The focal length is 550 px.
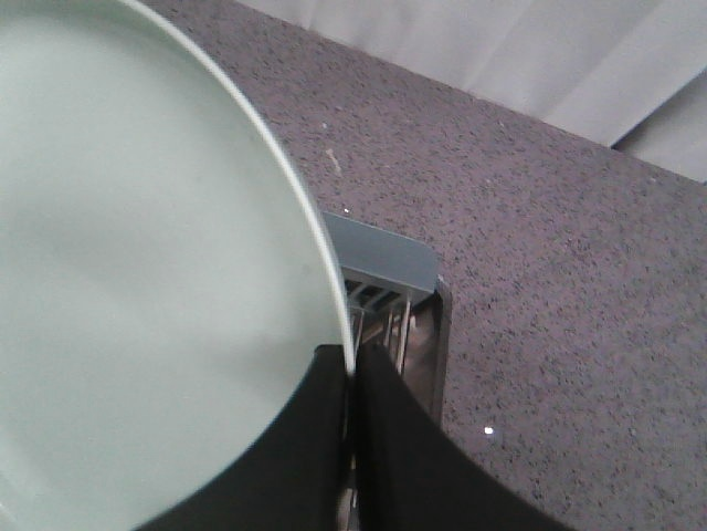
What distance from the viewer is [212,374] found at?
150 mm

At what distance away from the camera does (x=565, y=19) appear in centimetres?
39.7

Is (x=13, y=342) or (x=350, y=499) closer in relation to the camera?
(x=13, y=342)

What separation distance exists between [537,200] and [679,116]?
0.15 meters

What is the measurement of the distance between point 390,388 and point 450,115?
374 mm

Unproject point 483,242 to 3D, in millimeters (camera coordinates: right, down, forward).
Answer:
(87, -5, 396)

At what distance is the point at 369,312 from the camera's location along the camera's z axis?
0.38 meters

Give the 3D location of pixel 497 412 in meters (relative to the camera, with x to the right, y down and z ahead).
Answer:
(0.085, 0.101, 0.346)

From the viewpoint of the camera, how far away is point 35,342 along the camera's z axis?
0.528ft

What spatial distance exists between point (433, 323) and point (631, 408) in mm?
152

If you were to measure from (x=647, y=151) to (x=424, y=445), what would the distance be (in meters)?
0.50

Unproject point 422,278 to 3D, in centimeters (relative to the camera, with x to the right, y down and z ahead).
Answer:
(4.0, 1.9, 36.2)

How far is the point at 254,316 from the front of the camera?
0.14 metres

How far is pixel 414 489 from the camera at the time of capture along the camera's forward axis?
6.8 cm

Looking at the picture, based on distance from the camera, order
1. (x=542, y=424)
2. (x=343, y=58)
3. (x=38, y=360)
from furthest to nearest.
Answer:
(x=343, y=58) > (x=542, y=424) > (x=38, y=360)

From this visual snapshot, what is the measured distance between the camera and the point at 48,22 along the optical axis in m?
0.13

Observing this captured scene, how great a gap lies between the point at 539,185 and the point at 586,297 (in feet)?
0.30

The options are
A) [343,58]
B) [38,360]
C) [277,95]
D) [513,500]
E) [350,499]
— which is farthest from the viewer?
[343,58]

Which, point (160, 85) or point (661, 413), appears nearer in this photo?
point (160, 85)

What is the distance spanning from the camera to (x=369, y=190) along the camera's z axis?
38.5 cm

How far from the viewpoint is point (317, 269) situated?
134 mm

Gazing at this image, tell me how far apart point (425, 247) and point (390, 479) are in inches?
12.01
